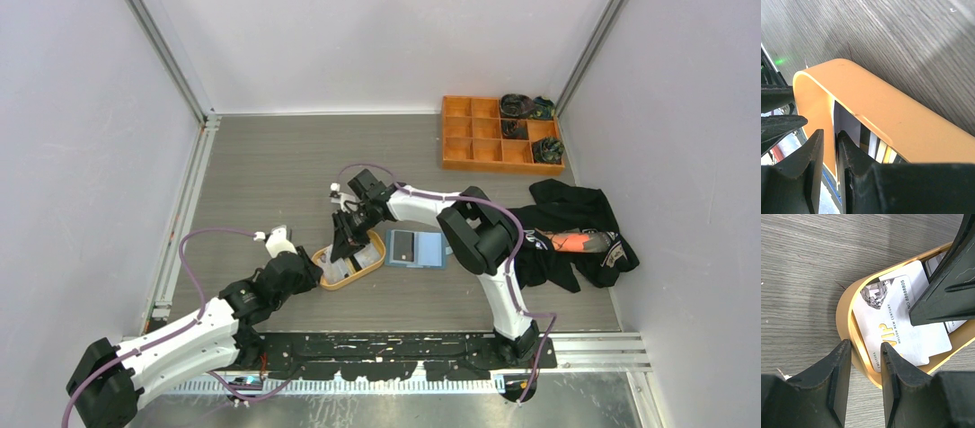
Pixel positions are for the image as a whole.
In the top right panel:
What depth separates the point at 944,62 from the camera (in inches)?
4.17

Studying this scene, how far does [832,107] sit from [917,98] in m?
0.095

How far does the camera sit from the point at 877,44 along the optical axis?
0.132 meters

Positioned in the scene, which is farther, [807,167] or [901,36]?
[901,36]

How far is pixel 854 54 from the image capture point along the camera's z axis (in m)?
0.153

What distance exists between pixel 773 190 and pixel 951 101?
0.101m

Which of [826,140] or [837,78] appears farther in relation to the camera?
[826,140]

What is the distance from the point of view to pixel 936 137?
10.0 cm

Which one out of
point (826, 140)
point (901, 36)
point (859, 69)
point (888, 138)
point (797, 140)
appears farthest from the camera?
point (797, 140)

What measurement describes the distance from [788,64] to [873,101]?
20.6 centimetres

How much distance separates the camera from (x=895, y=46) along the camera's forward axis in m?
0.122

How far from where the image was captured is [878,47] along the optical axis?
5.22 inches

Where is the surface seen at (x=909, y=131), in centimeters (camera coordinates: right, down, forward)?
(2.0, 1.2, 10.0)

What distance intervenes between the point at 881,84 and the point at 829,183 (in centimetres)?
28.8

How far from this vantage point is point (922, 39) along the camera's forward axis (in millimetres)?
108

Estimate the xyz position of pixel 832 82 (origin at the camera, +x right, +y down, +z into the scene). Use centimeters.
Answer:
(-2.3, -1.6, 12.4)

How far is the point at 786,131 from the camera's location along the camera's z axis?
0.569 ft
